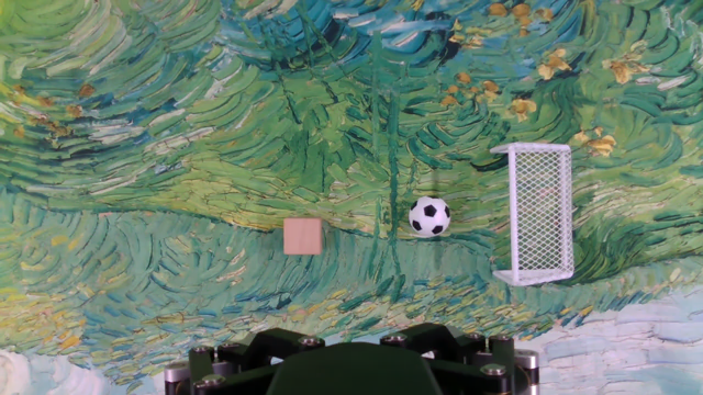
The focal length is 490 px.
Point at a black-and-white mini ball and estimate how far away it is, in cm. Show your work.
Pixel: (431, 217)
Endpoints: (409, 216), (449, 216)
Apparent size = 449 - 409 = 40 px
True size: about 3.4 cm
Depth = focal length * true size / apparent size = 490 * 3.4 / 40 = 41.6 cm
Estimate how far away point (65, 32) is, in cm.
43.7
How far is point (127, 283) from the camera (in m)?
0.443
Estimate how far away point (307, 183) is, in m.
0.444
